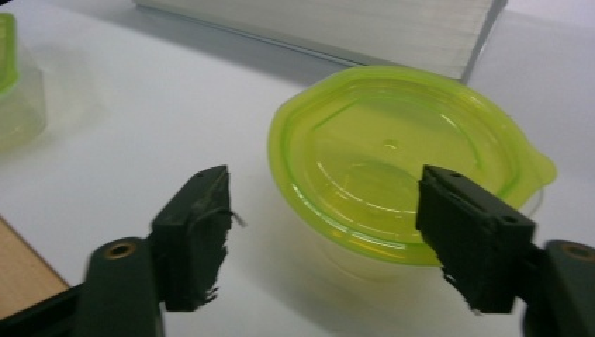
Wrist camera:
> how far apart the point at 512,194 and the yellow-green lid at 394,162
Give it in metres. A rough figure will do. Leave out the unit.
0.06
> How much distance separates the camera from the point at 284,275? Give it in metres. A rough figure will do. Leave out the unit.
0.16
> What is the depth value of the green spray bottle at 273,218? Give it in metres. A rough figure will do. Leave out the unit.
Not found
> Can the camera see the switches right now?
No
